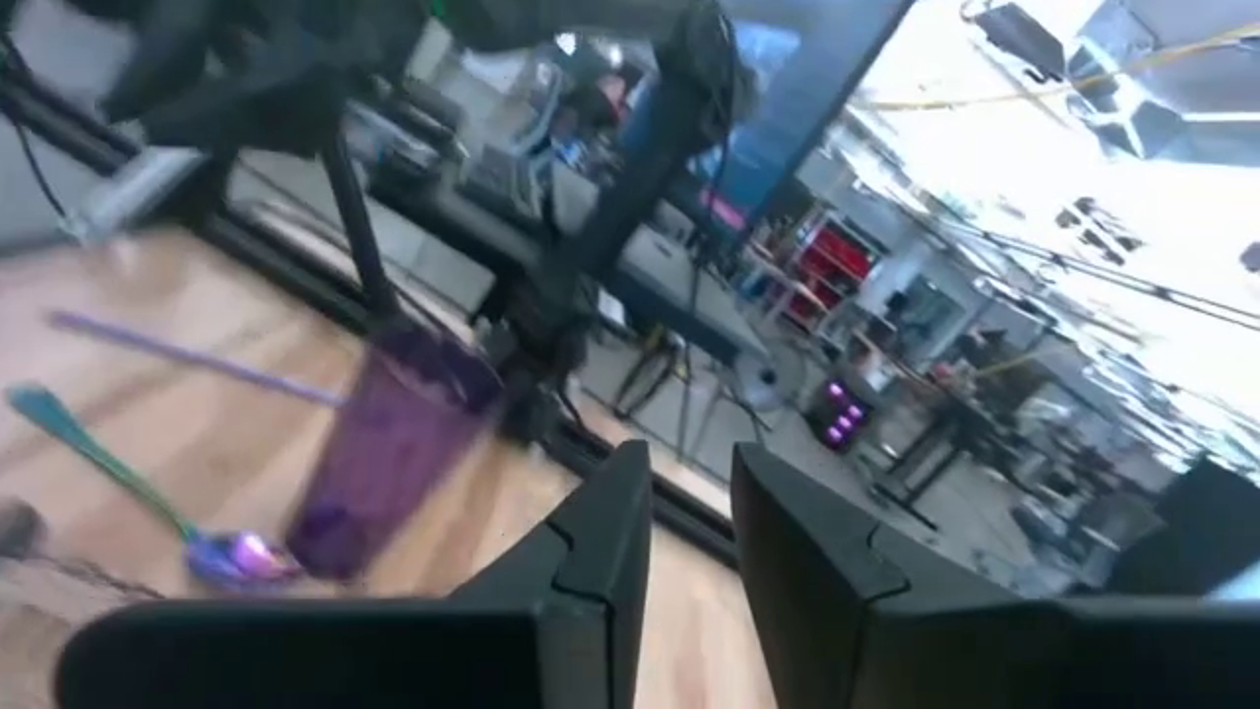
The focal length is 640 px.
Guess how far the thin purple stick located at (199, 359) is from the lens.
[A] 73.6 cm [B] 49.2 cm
B
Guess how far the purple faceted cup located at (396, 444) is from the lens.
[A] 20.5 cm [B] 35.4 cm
B
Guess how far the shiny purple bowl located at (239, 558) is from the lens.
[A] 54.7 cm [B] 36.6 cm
B
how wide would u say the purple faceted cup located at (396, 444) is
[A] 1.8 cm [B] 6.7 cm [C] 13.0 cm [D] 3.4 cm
B
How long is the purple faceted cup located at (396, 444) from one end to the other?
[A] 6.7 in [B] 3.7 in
A
